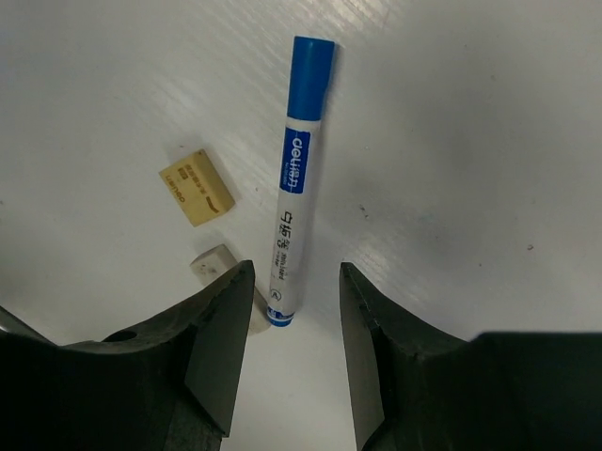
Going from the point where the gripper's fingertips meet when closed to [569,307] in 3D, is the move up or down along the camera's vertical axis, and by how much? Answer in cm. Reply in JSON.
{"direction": "down", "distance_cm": 2.2}

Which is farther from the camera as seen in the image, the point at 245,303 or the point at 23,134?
the point at 23,134

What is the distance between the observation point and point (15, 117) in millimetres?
192

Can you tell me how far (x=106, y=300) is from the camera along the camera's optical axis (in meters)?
0.238

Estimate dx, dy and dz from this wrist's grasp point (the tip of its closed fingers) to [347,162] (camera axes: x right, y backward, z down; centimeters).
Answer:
(2.3, -1.8, -4.7)

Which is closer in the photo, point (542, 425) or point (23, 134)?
point (542, 425)

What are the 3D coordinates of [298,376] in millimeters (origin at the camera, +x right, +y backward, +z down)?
(-7, -233, 97)

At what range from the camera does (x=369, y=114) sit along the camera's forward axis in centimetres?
15.7

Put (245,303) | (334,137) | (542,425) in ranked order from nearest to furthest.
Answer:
(542,425)
(245,303)
(334,137)

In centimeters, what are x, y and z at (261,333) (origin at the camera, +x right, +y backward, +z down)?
(-2.9, -22.3, 6.7)

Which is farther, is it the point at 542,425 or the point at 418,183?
the point at 418,183

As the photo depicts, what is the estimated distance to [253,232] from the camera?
193mm

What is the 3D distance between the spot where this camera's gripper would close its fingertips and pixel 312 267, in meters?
0.047

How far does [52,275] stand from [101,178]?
0.091 meters

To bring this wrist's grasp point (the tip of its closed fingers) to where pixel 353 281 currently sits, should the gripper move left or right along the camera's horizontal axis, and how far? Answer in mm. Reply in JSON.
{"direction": "right", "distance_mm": 20}

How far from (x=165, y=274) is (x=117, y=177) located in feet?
0.204

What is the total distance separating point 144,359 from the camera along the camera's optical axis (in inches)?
2.16

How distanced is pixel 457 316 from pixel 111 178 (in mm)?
197

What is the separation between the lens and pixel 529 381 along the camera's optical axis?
3.2 centimetres

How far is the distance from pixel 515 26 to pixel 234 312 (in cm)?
14.2

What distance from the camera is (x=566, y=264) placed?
0.167 meters

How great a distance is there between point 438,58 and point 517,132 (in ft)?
0.145

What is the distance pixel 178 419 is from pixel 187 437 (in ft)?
0.039

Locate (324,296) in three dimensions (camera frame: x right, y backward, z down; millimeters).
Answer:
(8, -202, 40)

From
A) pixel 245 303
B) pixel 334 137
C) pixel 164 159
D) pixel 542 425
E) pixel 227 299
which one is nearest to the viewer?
pixel 542 425

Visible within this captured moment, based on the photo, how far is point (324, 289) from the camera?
20.0 centimetres

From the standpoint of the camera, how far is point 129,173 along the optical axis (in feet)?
0.633
